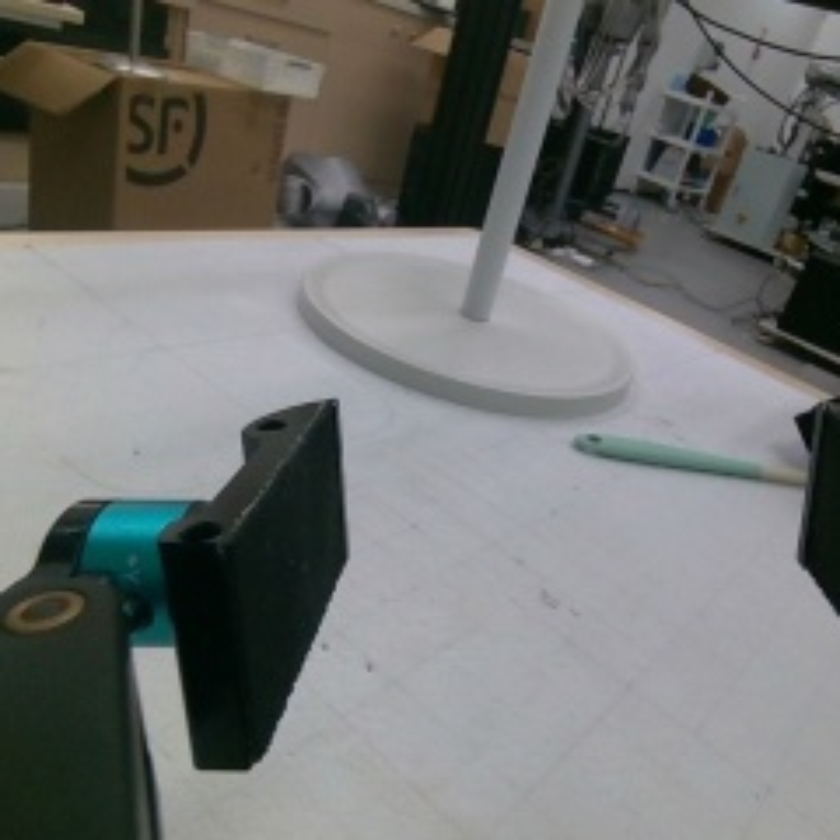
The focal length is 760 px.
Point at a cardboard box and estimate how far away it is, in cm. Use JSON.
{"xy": [155, 148], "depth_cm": 164.8}
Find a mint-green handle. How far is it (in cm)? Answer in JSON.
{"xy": [635, 449], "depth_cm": 38.4}
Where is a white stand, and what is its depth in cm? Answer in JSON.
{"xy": [512, 358], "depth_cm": 42.6}
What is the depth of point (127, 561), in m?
0.078
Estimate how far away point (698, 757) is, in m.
0.221
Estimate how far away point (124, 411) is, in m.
0.291
